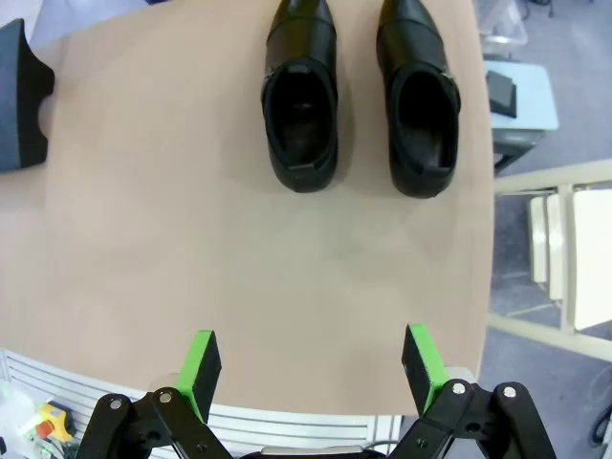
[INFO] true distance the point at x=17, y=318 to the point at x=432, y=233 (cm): 72
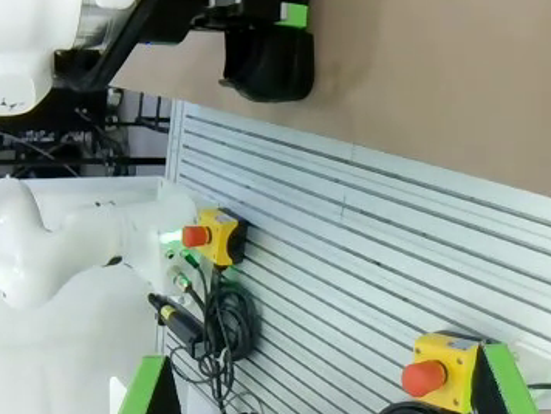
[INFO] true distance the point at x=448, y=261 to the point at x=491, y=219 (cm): 8
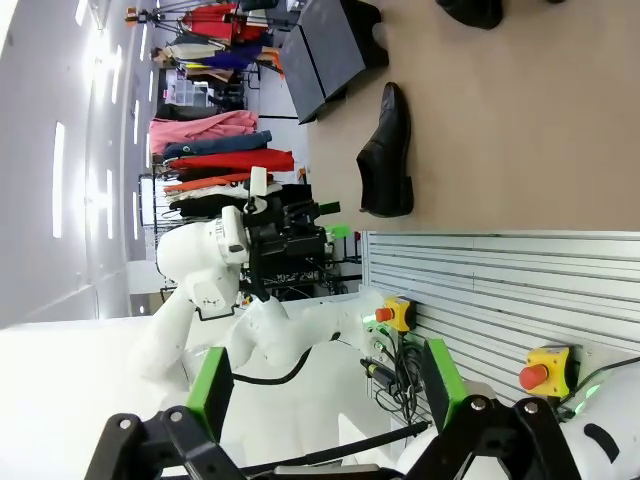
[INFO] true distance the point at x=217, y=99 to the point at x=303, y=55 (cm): 649
